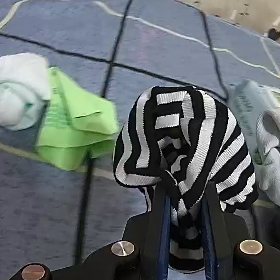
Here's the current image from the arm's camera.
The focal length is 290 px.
Is the black-and-white striped sock at (x=185, y=135) further away from the camera than the green cloth at (x=78, y=131)?

no

How far is the spot at (x=88, y=3) from where the picture was taken?

about 39.3 cm

Can you tell how far the pale mint rolled sock at (x=16, y=89) is from the camera?

about 20.7 cm

What distance separates the spot at (x=257, y=109) from the camera?

about 28.3 cm

Give the depth of the spot at (x=235, y=75) relative to the camera.

about 39.8 cm

Camera-to-spot at (x=158, y=252) range?

about 7.9 cm

